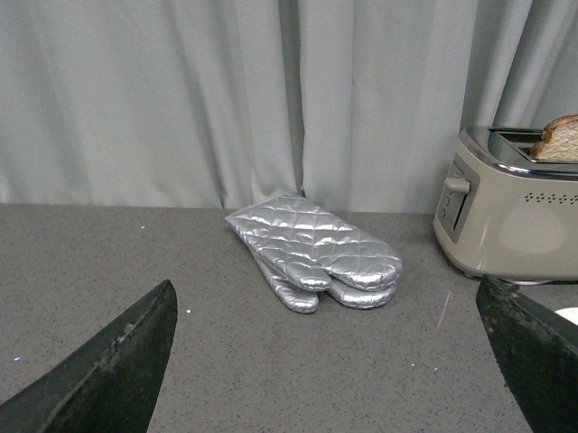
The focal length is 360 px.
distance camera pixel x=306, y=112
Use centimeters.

Depth: 57.1 cm.

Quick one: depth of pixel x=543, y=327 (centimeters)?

I'd estimate 7.6 cm.

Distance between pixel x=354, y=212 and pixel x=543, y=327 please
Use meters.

Roughly 0.625 m.

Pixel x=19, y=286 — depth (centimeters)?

50.0 cm.

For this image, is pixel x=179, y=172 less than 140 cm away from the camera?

Yep.

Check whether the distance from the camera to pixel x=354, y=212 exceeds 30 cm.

Yep.

